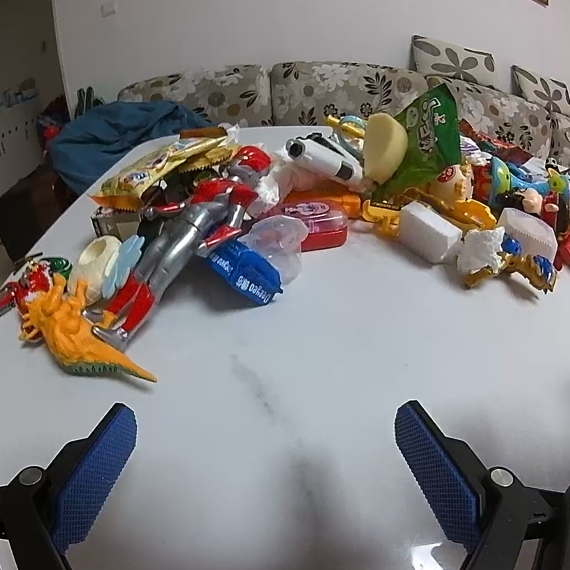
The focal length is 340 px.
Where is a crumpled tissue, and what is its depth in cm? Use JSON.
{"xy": [481, 245], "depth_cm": 21.4}
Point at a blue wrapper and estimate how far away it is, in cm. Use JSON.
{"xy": [246, 278], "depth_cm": 20.9}
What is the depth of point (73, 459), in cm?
7.3
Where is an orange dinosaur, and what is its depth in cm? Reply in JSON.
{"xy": [75, 333], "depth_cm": 18.1}
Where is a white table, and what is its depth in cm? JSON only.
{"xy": [265, 377], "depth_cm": 18.8}
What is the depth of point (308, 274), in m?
0.252
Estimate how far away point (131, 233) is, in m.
0.257
